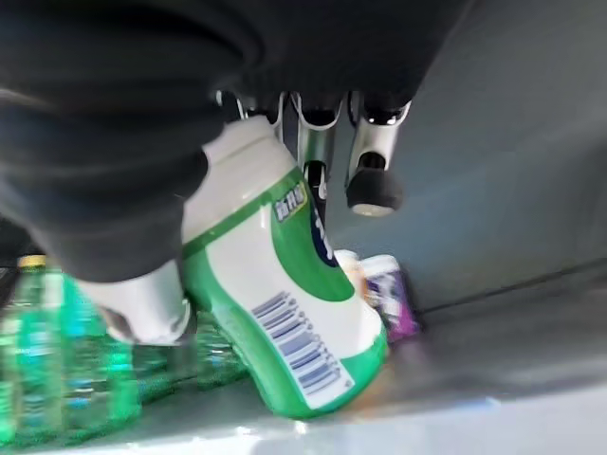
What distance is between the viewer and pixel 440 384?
4.03 inches

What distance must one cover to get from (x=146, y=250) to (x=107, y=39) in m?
0.043

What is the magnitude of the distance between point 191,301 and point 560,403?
0.333 ft

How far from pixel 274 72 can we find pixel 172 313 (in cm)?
7.1

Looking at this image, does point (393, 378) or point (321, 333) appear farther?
point (393, 378)

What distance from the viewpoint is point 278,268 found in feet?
0.301

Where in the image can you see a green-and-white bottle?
[284,312]

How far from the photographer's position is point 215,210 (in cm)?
8.6

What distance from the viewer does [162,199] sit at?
0.063m

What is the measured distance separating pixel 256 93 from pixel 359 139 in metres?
0.064

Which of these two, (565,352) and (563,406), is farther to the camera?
(565,352)

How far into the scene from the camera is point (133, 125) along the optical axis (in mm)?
51

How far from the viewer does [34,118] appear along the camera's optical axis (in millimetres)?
46

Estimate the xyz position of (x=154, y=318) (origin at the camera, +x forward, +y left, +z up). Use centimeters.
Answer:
(8.7, 3.9, -2.2)

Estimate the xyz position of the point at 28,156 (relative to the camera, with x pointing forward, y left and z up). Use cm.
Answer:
(4.9, 4.2, 1.4)

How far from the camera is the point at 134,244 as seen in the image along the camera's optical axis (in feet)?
0.221

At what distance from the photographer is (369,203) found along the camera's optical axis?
11.3cm

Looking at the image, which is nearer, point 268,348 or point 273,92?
point 273,92
